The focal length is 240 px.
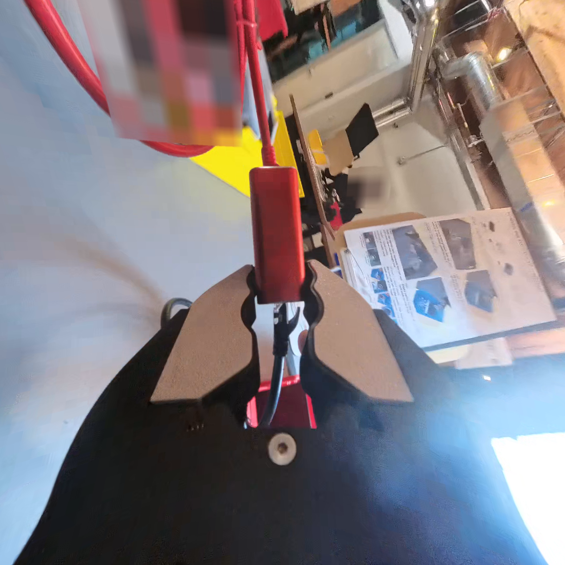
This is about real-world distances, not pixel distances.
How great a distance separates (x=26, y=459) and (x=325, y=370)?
17.1cm

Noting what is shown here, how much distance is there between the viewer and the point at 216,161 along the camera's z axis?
0.350m

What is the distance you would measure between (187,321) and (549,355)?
3.110 m

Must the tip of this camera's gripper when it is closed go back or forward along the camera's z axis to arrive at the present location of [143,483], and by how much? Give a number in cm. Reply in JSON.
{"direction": "back", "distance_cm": 9.9}

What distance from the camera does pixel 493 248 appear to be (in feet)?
1.829

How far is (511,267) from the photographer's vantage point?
55.2cm

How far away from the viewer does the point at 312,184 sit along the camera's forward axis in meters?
1.846

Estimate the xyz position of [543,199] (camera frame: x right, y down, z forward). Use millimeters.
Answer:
(2639, -841, 2398)

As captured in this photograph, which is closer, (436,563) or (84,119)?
(436,563)

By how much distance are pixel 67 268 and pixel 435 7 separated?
16.442 feet

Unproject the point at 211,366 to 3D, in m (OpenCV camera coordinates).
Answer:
(-0.021, 0.025, 0.071)

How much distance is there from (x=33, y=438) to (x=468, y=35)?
6.136 m

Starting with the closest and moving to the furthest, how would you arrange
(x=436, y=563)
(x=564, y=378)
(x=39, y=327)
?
1. (x=436, y=563)
2. (x=39, y=327)
3. (x=564, y=378)

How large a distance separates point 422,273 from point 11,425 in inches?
24.26

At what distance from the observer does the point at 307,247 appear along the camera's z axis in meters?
4.045

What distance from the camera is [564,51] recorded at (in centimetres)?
230.1

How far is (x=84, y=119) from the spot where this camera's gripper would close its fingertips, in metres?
0.223

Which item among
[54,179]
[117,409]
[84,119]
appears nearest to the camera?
[117,409]

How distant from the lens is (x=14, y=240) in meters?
0.142

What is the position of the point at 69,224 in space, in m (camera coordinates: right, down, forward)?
(-0.155, -0.042, 0.172)

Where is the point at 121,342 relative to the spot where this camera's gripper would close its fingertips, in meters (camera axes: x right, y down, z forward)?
(-0.125, 0.055, 0.041)

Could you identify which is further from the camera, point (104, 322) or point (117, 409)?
point (104, 322)

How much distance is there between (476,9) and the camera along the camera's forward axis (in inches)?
128.80

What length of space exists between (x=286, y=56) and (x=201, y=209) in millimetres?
6291

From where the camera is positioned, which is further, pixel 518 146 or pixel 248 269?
pixel 518 146

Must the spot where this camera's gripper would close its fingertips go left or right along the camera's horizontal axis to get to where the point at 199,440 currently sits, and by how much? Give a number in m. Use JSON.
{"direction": "left", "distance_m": 0.017}

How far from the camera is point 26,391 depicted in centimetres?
13.1
